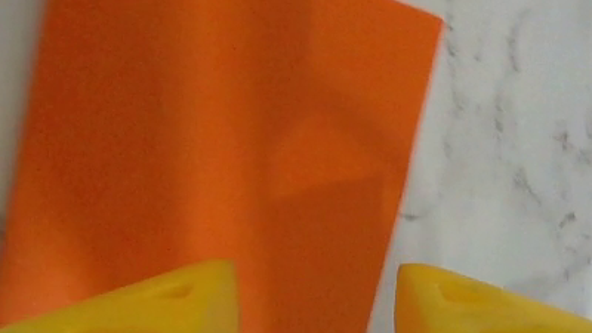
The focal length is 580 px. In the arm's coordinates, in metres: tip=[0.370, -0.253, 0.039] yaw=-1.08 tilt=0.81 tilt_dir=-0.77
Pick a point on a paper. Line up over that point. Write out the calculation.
Paper: at (210, 101)
Going straight down, the gripper lands at: (223, 236)
Offset right in the picture ≈ -0.002 m
Offset up in the picture ≈ 0.027 m
Picture right, in the arm's axes = (cos(yaw), sin(yaw)) = (cos(-1.08), sin(-1.08)) = (0.471, -0.882)
Picture up, in the arm's axes = (-sin(yaw), cos(yaw)) = (0.882, 0.471)
Move = offset right × picture right + offset up × picture up = -0.002 × (0.471, -0.882) + 0.027 × (0.882, 0.471) = (0.023, 0.014) m
Goal = tip + move = (0.370, -0.253) + (0.023, 0.014) = (0.393, -0.239) m
Length of the move = √(0.023² + 0.014²) = 0.027 m
Lined up before moving (within 0.02 m)? 0.027 ≥ 0.02, so no
